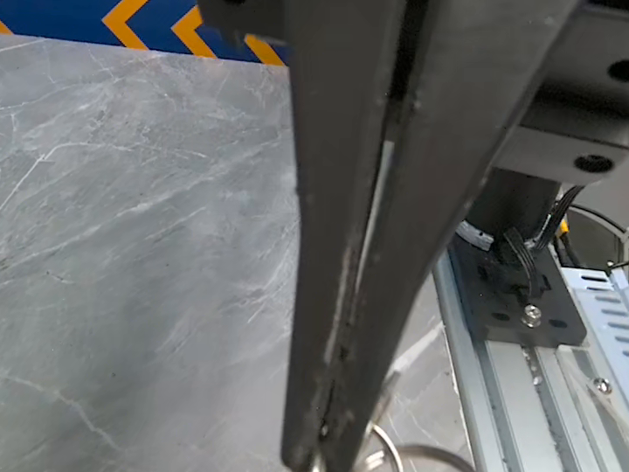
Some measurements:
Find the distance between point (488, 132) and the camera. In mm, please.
85
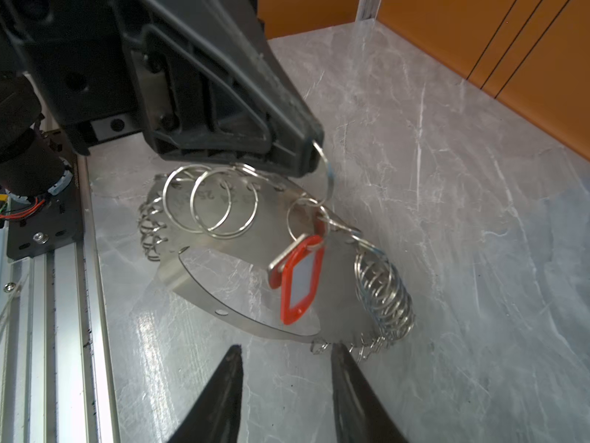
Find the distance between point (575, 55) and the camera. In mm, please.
413
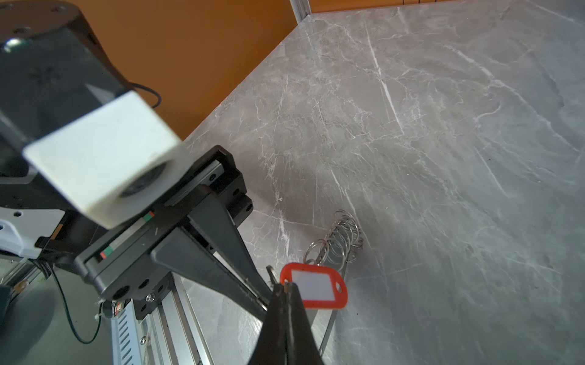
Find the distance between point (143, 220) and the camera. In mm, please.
115
